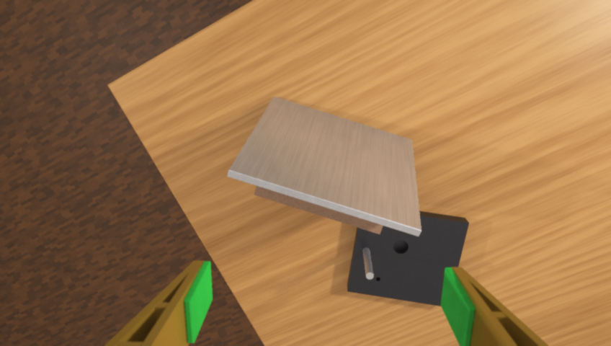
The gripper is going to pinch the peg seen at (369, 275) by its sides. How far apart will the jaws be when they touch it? 7 mm
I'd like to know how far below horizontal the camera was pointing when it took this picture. 75°
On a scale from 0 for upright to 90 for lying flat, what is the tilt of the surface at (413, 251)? 90°
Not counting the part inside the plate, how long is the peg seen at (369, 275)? 55 mm
